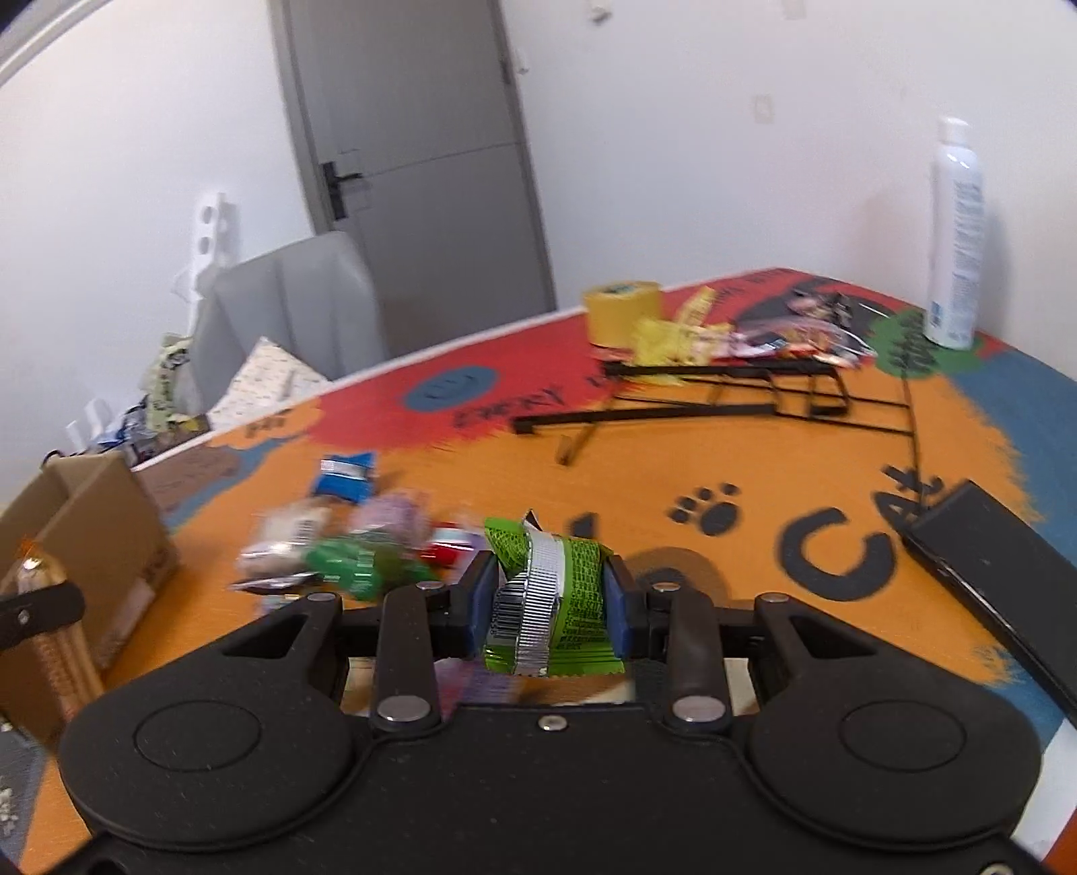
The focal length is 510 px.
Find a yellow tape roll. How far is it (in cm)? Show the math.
Position in the image: (614, 308)
Edges: (587, 320), (662, 309)
Size in pixels = √((662 - 587)² + (320 - 309)²) = 76 px
Physical size ≈ 7.6 cm
Depth = focal length × physical size / size in pixels = 510 × 7.6 / 76 = 51.0 cm
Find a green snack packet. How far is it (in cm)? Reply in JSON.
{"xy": [581, 648], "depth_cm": 12.6}
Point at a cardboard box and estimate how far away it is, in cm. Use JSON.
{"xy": [132, 548], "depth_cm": 25.6}
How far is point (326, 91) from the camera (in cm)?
140.8
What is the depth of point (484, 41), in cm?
149.4
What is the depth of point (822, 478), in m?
0.281
